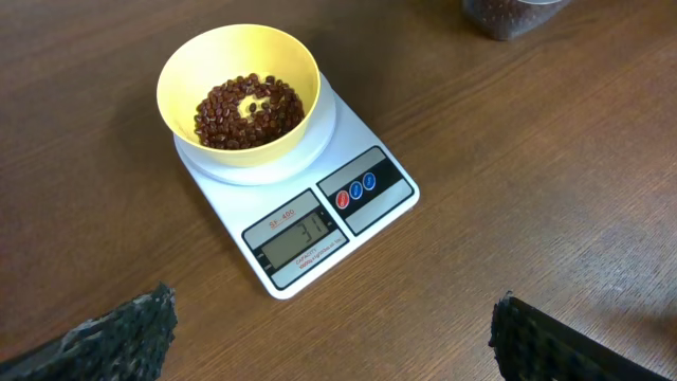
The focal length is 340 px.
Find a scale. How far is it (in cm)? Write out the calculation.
Pixel: (304, 205)
Edges: (223, 223), (364, 124)
Span in the image = √((364 − 223)² + (223 − 124)²) = 172 px
Physical span ≈ 15.1 cm
Depth = focal length × physical span / span in the image = 340 × 15.1 / 172 = 29.8 cm
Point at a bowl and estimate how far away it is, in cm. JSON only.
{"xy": [234, 51], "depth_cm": 29.0}
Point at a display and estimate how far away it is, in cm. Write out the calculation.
Pixel: (307, 232)
Edges: (268, 258), (321, 221)
Span in the image = √((321 − 268)² + (258 − 221)²) = 65 px
Physical span ≈ 5.1 cm
Depth = focal length × physical span / span in the image = 340 × 5.1 / 65 = 26.7 cm
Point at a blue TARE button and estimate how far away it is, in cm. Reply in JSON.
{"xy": [370, 179], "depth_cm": 30.0}
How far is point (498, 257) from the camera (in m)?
0.297
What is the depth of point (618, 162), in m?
0.344
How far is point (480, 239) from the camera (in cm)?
30.3
